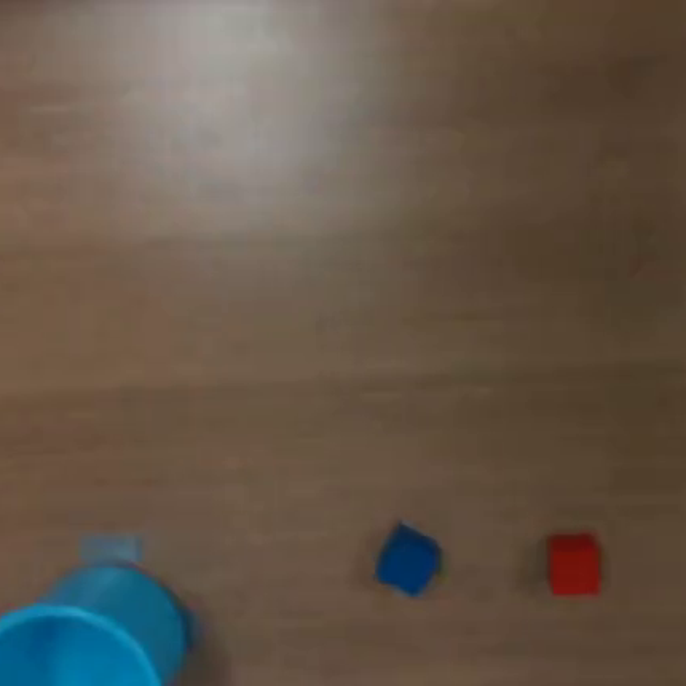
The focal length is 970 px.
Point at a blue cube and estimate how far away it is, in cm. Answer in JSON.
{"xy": [410, 554], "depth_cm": 51.4}
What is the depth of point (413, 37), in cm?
48.7
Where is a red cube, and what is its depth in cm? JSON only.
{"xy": [573, 554], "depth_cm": 51.4}
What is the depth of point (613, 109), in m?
0.494
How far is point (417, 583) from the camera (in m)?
0.512
